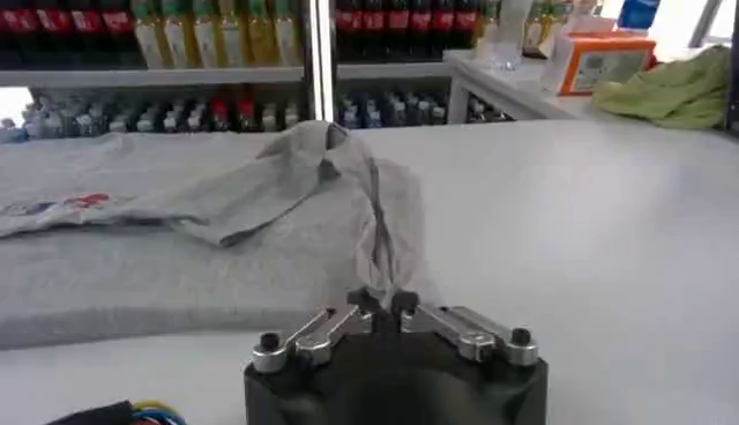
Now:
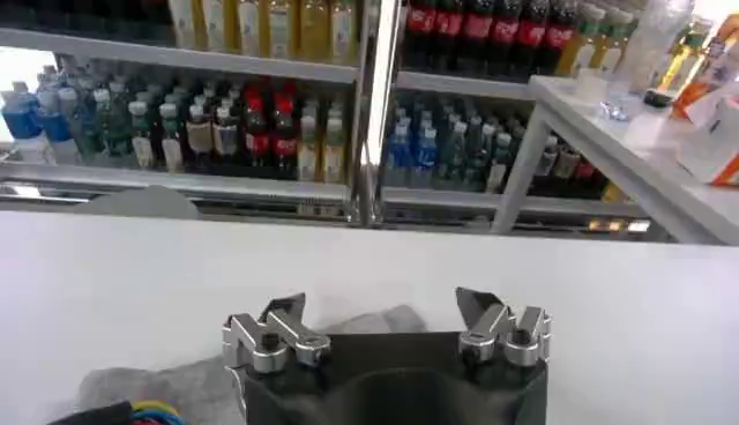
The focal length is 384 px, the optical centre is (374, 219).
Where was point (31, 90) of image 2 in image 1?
[18, 126]
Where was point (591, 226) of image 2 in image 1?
hidden
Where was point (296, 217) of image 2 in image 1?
hidden
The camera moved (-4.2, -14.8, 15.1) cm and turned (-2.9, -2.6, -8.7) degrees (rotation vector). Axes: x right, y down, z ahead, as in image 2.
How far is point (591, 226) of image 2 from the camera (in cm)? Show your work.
Match in image 1: hidden, so can't triangulate
Estimated depth ≈ 119.7 cm
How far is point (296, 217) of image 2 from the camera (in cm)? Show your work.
Match in image 1: hidden, so can't triangulate
Estimated depth ≈ 110.6 cm
